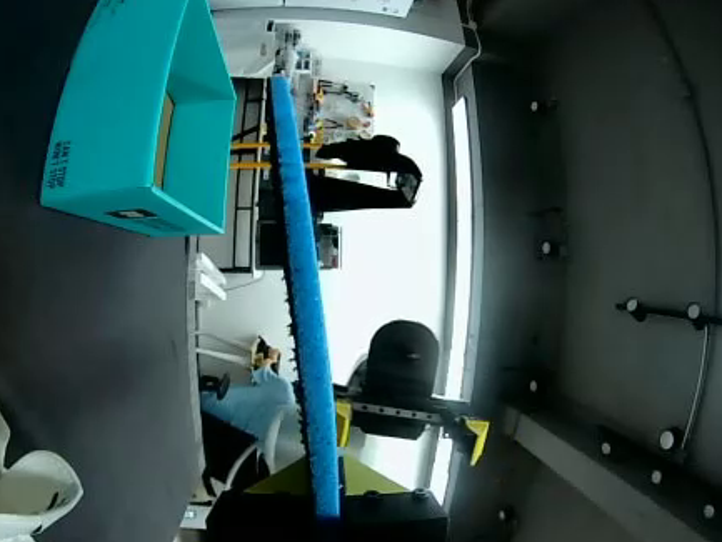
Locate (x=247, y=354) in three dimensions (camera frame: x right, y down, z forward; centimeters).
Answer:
(-88.8, 64.3, 260.6)

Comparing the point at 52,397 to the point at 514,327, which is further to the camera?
the point at 514,327

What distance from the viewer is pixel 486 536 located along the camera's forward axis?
3.026 meters

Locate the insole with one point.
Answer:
(304, 331)

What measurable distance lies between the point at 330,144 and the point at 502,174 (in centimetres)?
180.4

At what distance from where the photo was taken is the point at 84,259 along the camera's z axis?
1.138 ft

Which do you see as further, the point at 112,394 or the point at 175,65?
the point at 175,65

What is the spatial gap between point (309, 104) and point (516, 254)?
241.9 cm

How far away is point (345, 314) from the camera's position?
3.137 m

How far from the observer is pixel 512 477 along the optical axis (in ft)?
9.960

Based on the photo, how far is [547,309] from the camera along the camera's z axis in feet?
9.821

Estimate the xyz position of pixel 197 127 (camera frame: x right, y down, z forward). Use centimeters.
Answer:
(-31.9, -30.1, 61.7)

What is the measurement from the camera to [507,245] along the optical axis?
315.8 cm

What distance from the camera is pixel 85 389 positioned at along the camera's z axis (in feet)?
1.076

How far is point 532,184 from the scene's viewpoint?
317.7 centimetres

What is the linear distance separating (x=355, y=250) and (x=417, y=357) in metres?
2.873

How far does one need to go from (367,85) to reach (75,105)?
138.74 inches

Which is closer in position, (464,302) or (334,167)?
(334,167)
